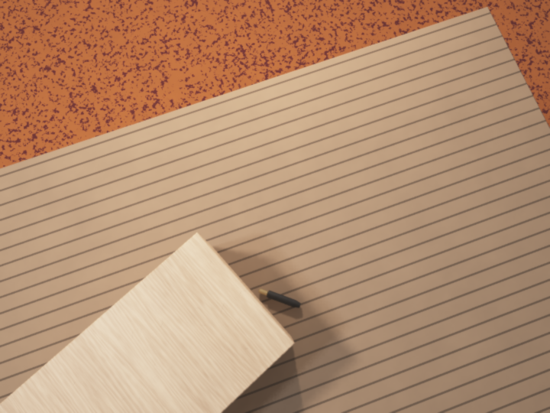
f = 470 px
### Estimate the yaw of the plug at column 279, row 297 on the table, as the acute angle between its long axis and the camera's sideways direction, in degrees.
20

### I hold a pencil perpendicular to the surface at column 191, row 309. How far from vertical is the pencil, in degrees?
0

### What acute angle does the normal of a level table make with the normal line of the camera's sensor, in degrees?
12

